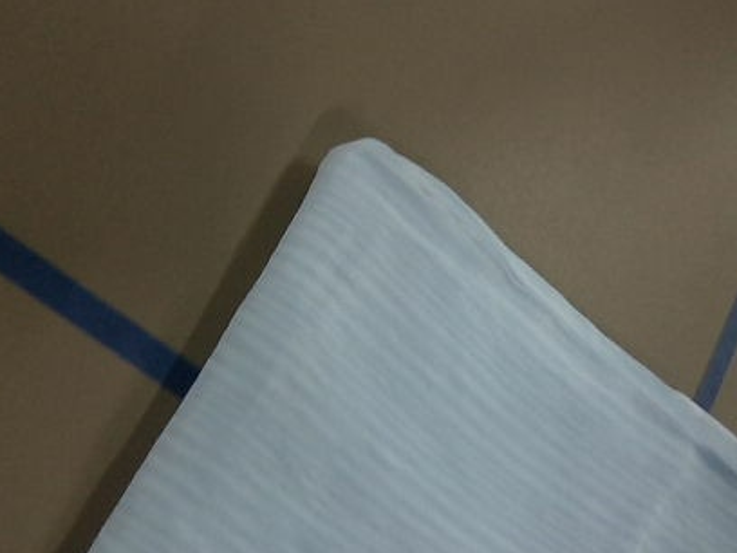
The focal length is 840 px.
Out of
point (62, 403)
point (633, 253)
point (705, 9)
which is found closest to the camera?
point (62, 403)

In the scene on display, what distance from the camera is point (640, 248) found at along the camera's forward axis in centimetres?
32.8

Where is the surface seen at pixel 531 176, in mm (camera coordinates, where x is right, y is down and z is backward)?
(61, -37, -310)

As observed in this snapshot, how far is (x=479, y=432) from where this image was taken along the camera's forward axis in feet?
0.94

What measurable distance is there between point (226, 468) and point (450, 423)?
0.08 m

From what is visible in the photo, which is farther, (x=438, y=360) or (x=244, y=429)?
(x=438, y=360)

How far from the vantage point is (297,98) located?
0.899ft

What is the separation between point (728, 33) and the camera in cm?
36.2

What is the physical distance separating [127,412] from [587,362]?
0.544 ft

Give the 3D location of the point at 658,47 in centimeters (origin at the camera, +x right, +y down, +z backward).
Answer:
(12.0, -9.4, -34.3)

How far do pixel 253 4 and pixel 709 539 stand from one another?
0.857ft

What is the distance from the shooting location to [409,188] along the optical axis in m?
0.29

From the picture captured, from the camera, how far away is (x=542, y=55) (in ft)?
1.04

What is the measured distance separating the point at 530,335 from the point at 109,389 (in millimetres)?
146

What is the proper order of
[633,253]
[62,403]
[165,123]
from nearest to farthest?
[62,403], [165,123], [633,253]

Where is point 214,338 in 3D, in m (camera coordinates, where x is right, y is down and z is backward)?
(-0.046, 0.019, -0.254)

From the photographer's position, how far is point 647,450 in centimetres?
31.8

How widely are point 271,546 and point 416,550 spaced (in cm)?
4.9

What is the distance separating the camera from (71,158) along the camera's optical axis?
24.3cm

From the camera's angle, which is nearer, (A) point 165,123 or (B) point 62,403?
(B) point 62,403

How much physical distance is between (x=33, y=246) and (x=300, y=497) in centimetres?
10.7

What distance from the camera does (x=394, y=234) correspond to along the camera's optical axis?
283 millimetres
